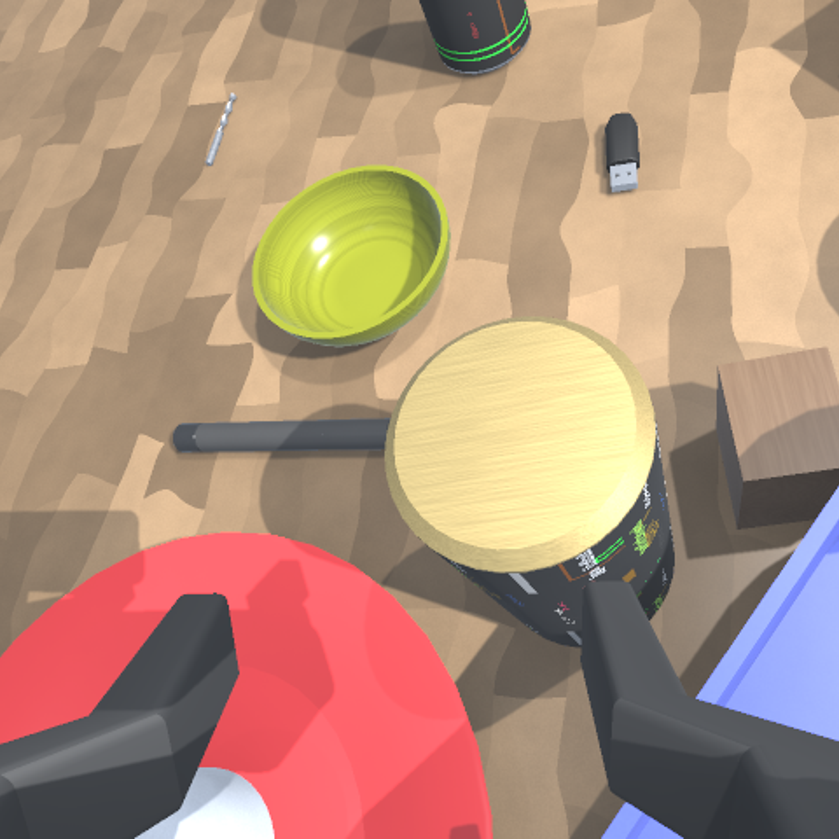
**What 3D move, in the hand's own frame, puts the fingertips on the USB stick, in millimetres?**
82 millimeters right / 63 millimeters up / 274 millimeters forward

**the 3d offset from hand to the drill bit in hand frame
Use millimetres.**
135 millimeters left / 73 millimeters up / 383 millimeters forward

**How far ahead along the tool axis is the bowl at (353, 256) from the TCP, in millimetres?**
285 millimeters

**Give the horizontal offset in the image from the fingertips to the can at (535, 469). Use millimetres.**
24 millimeters right

